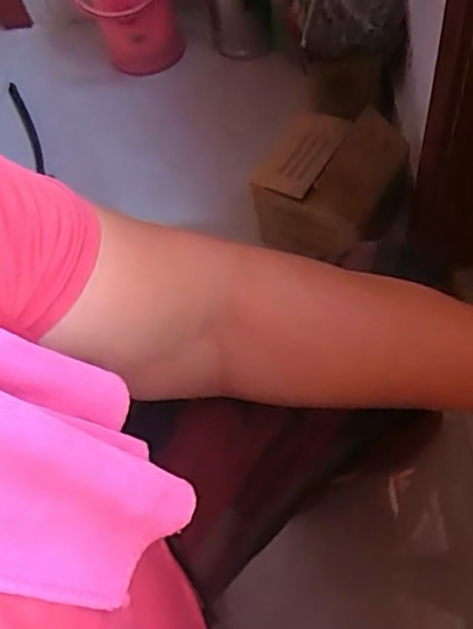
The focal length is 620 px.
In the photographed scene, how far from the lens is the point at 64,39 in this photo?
134.6 centimetres

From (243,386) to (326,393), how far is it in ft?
0.167

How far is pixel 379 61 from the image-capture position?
95.4 centimetres

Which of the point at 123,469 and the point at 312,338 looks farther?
the point at 312,338

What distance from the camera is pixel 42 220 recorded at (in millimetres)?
289

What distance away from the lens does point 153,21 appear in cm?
117.0

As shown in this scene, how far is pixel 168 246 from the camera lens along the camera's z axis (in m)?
0.360

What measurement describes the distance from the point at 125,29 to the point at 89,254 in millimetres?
1011

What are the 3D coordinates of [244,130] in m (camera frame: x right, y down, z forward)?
(0.016, -0.376, 1.241)

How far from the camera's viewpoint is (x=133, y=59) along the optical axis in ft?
4.031

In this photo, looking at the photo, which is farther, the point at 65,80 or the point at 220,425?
the point at 65,80

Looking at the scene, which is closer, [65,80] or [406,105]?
[406,105]

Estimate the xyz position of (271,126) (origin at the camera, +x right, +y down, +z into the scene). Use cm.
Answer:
(6.9, -37.7, 121.1)

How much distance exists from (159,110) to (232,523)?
3.472ft

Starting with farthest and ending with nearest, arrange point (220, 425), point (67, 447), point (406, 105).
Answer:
1. point (406, 105)
2. point (220, 425)
3. point (67, 447)

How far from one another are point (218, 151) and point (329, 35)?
37.9 centimetres

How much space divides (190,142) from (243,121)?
12.7 cm

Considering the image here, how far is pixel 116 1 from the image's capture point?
3.630ft

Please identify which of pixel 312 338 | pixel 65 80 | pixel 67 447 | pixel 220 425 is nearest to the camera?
pixel 67 447

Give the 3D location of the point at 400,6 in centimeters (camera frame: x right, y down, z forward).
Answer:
(25.0, -47.1, 88.7)

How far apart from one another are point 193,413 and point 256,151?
2.897 ft

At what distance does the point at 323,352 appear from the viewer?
36.8 cm

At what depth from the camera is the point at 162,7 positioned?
3.808 ft
